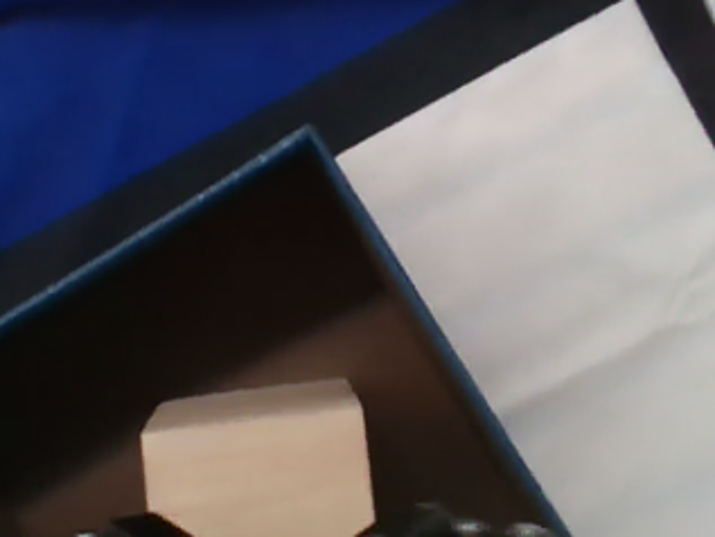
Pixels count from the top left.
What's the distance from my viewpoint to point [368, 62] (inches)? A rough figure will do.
13 in.
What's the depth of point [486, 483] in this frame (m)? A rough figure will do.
Roughly 0.34 m from the viewpoint.
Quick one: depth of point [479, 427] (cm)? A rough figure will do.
Looks like 33 cm.
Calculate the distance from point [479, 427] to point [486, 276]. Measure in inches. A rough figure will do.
Looks like 2 in.
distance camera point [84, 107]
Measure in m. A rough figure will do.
Around 0.33 m.
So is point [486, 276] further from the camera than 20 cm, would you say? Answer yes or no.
Yes.
